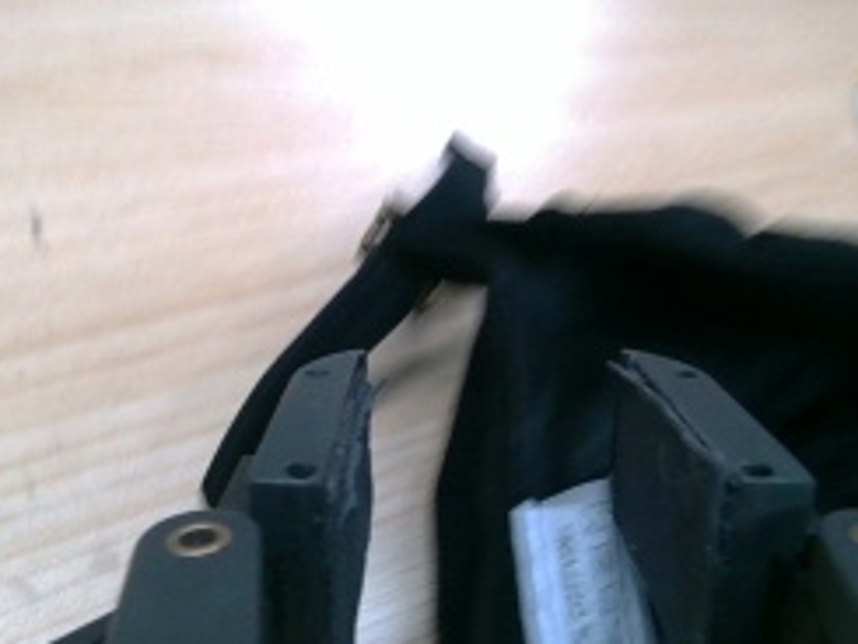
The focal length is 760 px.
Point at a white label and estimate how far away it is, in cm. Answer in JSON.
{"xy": [583, 603], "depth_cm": 9.4}
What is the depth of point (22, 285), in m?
0.197
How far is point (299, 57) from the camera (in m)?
0.268
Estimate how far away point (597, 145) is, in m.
0.266
